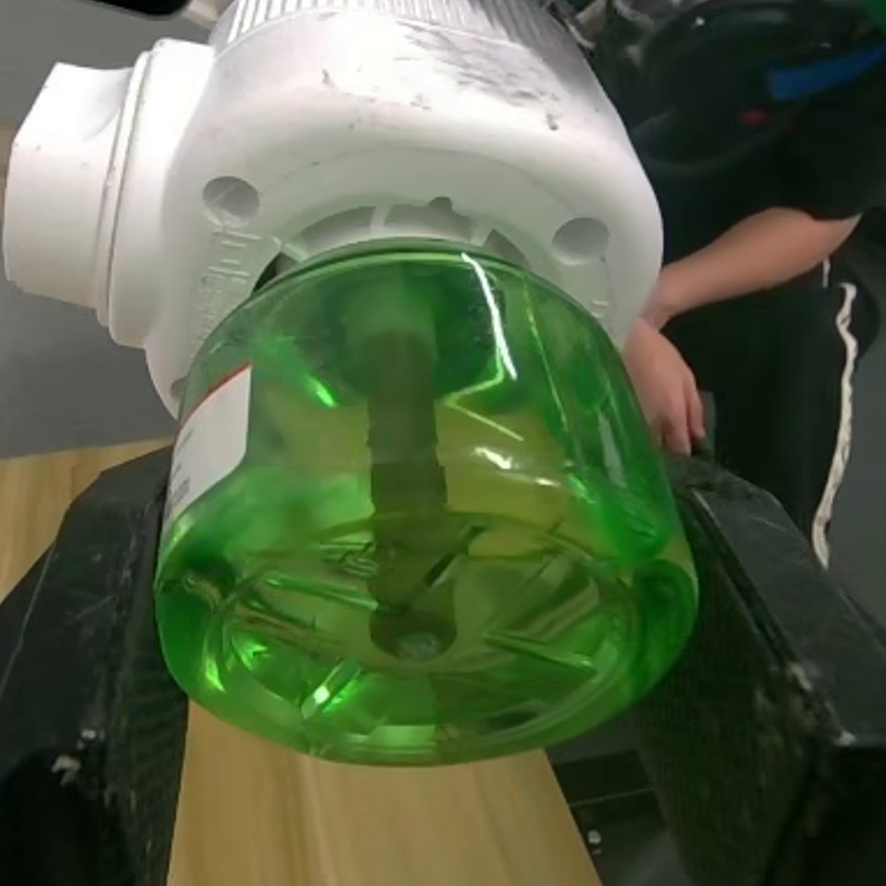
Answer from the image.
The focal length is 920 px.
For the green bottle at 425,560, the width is 3.7 cm.
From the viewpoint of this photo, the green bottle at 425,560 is 6.5 cm away.
